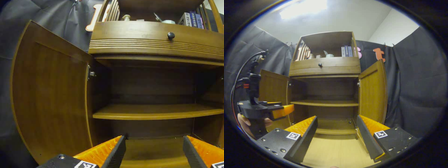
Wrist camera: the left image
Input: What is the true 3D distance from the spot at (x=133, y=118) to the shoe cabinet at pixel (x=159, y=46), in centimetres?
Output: 28.0 centimetres
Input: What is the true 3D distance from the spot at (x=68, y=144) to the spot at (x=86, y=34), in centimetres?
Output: 82.0 centimetres
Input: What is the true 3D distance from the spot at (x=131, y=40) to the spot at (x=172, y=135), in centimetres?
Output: 71.5 centimetres
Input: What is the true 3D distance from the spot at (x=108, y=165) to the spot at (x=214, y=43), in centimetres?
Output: 51.3 centimetres
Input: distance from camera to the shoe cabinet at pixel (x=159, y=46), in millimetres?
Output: 350 millimetres
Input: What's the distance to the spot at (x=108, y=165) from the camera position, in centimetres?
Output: 8.4 centimetres
